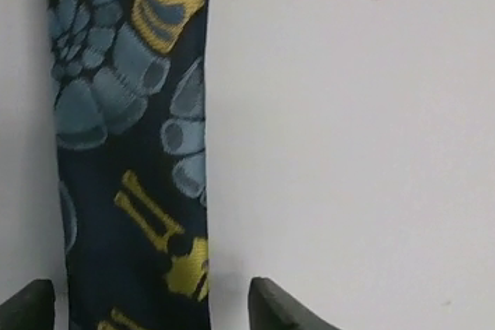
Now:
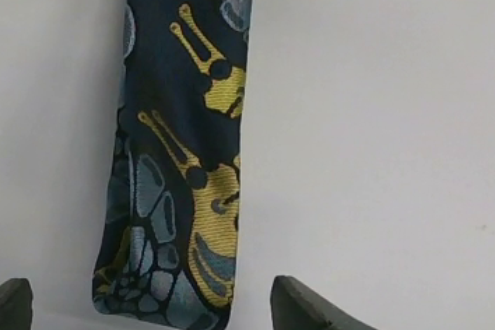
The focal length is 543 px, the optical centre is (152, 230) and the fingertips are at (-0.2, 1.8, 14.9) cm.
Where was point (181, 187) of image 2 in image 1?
out of view
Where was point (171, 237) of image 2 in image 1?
out of view
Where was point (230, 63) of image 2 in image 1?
[190, 235]
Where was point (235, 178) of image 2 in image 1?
out of view
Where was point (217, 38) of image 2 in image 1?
[172, 207]
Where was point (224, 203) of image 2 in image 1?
out of view
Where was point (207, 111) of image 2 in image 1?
[171, 294]
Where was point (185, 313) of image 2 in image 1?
out of view
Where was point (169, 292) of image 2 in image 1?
out of view
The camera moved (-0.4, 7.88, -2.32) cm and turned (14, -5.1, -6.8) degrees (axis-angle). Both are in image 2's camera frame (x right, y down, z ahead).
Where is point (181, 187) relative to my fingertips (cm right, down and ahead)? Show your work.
In image 1: out of view, so can't triangulate
Depth by eye ≈ 14.2 cm
Right of the camera = (x - centre x) · depth / focal length = (181 - 152) · 14.2 / 543 = 0.8 cm
Down from the camera = (y - centre y) · depth / focal length = (187 - 230) · 14.2 / 543 = -1.1 cm
Offset = (right, down, depth) - fingertips = (0.8, -1.1, 14.2) - (-0.2, 1.8, 14.9) = (1.0, -2.9, -0.7) cm
Would closing now pinch that exact spot? no
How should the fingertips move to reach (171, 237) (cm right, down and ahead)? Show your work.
In image 1: out of view, so can't triangulate
Depth by eye ≈ 14.1 cm
Right of the camera = (x - centre x) · depth / focal length = (171 - 152) · 14.1 / 543 = 0.5 cm
Down from the camera = (y - centre y) · depth / focal length = (237 - 230) · 14.1 / 543 = 0.2 cm
Offset = (right, down, depth) - fingertips = (0.5, 0.2, 14.1) - (-0.2, 1.8, 14.9) = (0.7, -1.6, -0.8) cm
Would closing now pinch that exact spot? maybe
